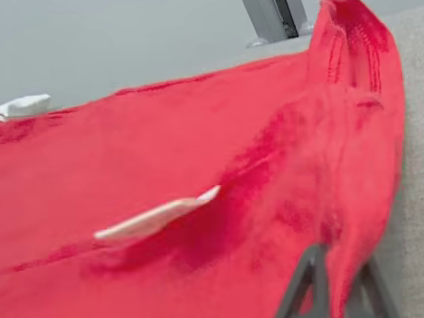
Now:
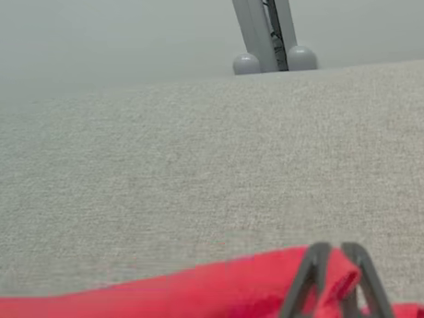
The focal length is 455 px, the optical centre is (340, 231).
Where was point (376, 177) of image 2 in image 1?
[410, 117]
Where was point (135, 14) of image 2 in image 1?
[142, 16]
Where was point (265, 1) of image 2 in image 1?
out of view
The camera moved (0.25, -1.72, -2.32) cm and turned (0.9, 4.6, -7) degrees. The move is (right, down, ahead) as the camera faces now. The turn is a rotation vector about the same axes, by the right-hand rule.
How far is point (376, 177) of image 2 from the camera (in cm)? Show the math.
Match in image 1: (410, 117)
Lens distortion: small
With the camera's turn undone = (410, 117) rotated by (-0.9, -4.6, 7) degrees = (386, 133)
Disparity in y = 133 − 177 = -44 px
Pixels from centre = 133 − 231 = -98 px
Depth = (focal length × move down − pixels from centre × move ahead) ÷ disparity = (455 × (-1.72) − (-98) × (-2.32)) ÷ (-44) = (-782.6 − 227.36) ÷ (-44) = -1009.96 ÷ (-44) = 23.0 cm
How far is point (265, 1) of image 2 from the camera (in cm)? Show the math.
Match in image 1: out of view, so can't triangulate
Estimated depth ≈ 59.2 cm
